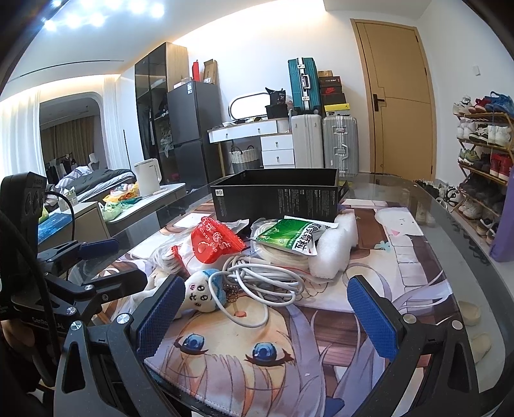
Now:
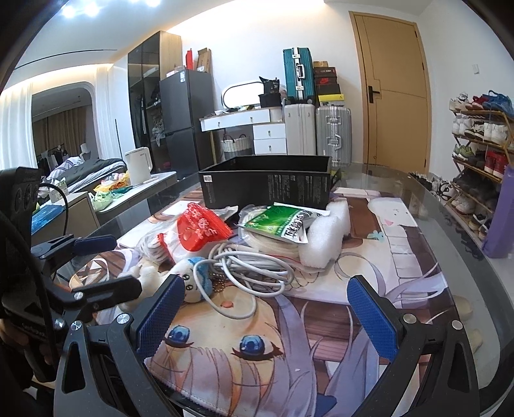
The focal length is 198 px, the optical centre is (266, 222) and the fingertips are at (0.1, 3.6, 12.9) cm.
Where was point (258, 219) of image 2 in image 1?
[270, 232]
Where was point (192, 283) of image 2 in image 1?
[207, 294]
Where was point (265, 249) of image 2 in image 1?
[276, 261]
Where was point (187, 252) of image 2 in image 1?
[202, 264]
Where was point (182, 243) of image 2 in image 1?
[197, 256]
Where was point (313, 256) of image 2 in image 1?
[322, 267]
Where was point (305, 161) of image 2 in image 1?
[313, 174]
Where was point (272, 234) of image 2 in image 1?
[283, 247]
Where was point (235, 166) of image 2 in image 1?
[245, 181]
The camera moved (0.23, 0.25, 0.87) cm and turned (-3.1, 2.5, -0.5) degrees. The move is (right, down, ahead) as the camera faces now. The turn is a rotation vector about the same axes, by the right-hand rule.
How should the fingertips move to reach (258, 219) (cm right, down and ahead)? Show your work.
Match in image 1: (270, 232)
Lens distortion: small
With the camera's turn undone = (270, 232) rotated by (3.1, -2.5, 0.5) degrees = (261, 221)
Shift in x = 261 - 258 = 3 px, too small to triangulate
Depth ≈ 19.3 cm
Right of the camera = (x - centre x) × depth / focal length = (258 - 266) × 19.3 / 198 = -0.8 cm
Down from the camera = (y - centre y) × depth / focal length = (219 - 222) × 19.3 / 198 = -0.3 cm
From the fingertips = (right, down, depth) - fingertips = (-0.8, -0.3, 19.3) - (0.1, 3.6, 12.9) = (-0.9, -3.9, 6.4) cm
Would closing now pinch that exact spot? no
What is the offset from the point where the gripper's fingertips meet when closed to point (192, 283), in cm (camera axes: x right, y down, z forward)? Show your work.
Match in image 1: (207, 294)
Lens distortion: small
With the camera's turn undone = (207, 294) rotated by (3.1, -2.5, 0.5) degrees = (198, 282)
Shift in x = 198 - 192 = 6 px, too small to triangulate
Depth ≈ 14.4 cm
Right of the camera ≈ -5.9 cm
Down from the camera ≈ 4.9 cm
From the fingertips = (right, down, depth) - fingertips = (-5.9, 4.9, 14.4) - (0.1, 3.6, 12.9) = (-6.0, 1.3, 1.5) cm
Would closing now pinch that exact spot? no
